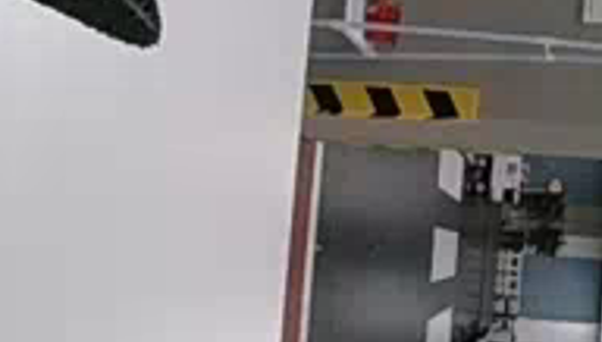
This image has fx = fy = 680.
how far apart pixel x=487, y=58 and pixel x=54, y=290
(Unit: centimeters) 179.7
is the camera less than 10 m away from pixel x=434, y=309 Yes
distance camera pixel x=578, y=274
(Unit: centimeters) 1169.4
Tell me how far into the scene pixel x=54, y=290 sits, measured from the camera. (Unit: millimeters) 336
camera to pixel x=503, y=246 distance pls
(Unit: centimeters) 1225.3
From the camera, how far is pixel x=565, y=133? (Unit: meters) 2.216
